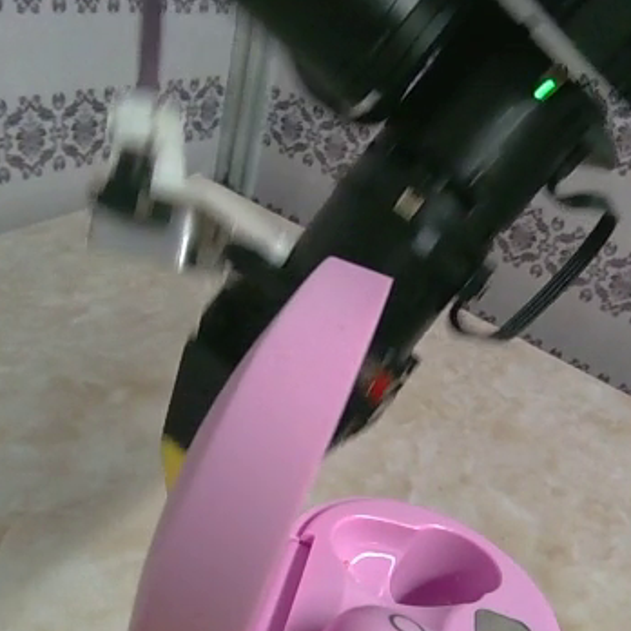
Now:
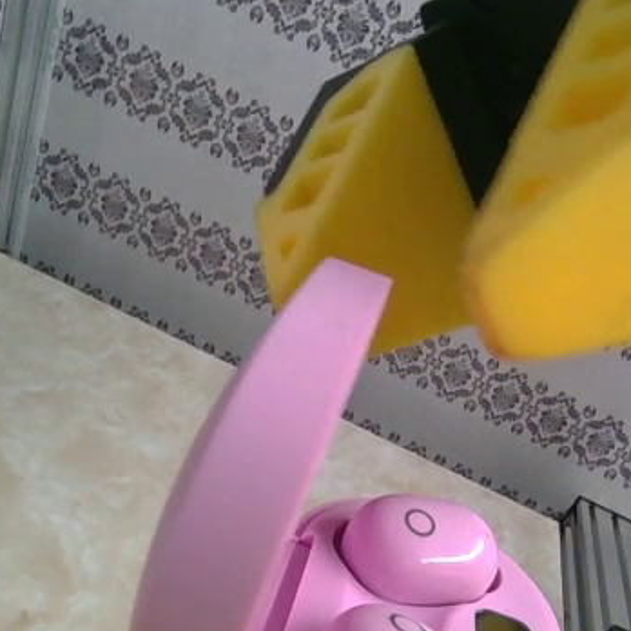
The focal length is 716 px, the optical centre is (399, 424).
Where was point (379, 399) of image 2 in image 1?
[590, 338]
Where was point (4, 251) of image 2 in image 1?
[240, 193]
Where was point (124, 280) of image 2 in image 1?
hidden
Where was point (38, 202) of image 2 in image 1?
[269, 146]
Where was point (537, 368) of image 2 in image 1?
out of view
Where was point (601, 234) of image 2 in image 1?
out of view
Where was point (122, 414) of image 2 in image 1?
hidden
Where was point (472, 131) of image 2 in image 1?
out of view
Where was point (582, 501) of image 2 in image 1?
out of view
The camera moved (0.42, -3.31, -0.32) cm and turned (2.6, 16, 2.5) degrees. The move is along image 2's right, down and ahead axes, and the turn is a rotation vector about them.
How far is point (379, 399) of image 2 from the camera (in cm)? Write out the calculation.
Match in image 1: (590, 338)
Lens distortion: small
Corrected for the turn = (590, 338) rotated by (-2.6, -16, -2.5) degrees = (382, 370)
Disparity in y = 370 - 399 = -29 px
Pixels from centre = 370 - 424 = -54 px
Depth = (focal length * move down - pixels from centre * move ahead) / disparity = (716 * (-3.31) - (-54) * (-0.32)) / (-29) = (-2369.96 - 17.28) / (-29) = -2387.24 / (-29) = 82.3 cm
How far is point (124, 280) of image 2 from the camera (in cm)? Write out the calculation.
Match in image 1: hidden, so can't triangulate
Depth ≈ 80.7 cm
